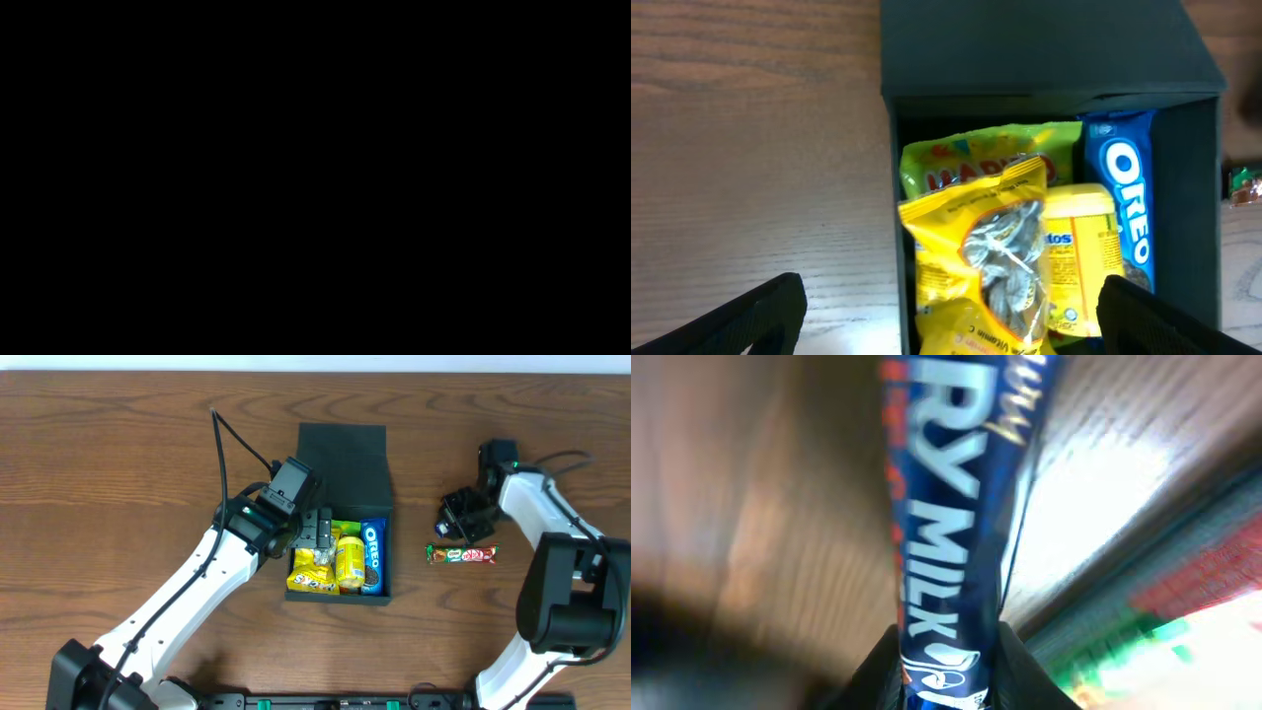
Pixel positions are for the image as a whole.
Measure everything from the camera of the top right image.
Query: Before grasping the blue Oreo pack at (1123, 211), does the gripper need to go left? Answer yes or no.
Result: no
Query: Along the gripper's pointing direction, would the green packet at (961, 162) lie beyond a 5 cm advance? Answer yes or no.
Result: yes
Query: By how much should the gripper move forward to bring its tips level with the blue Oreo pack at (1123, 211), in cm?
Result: The blue Oreo pack at (1123, 211) is 10.6 cm ahead.
